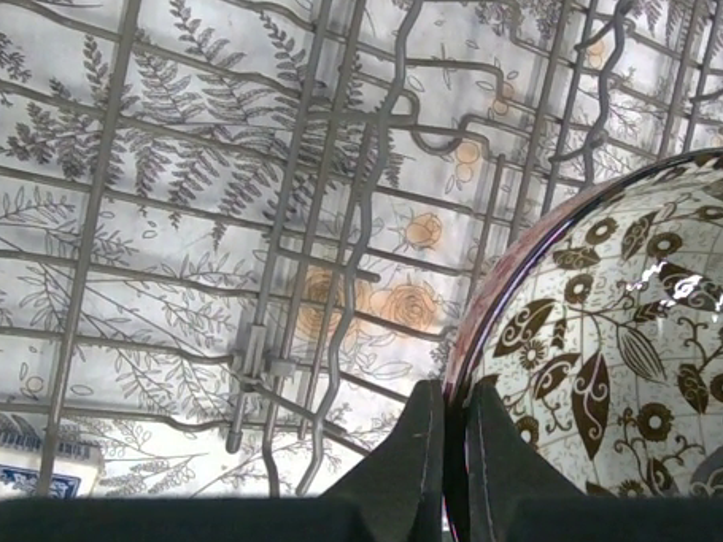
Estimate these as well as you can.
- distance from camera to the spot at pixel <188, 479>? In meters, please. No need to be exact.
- 0.31 meters
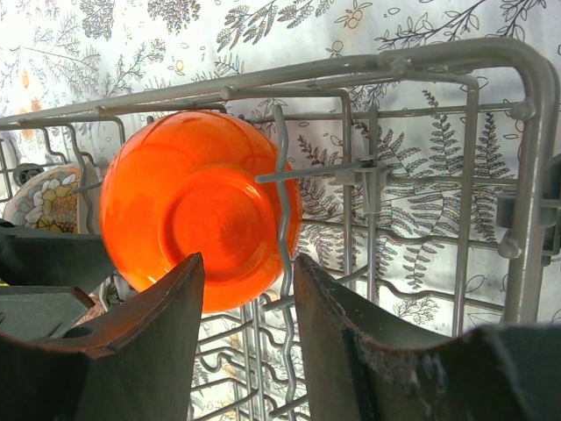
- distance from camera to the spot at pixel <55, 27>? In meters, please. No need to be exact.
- 0.35 meters
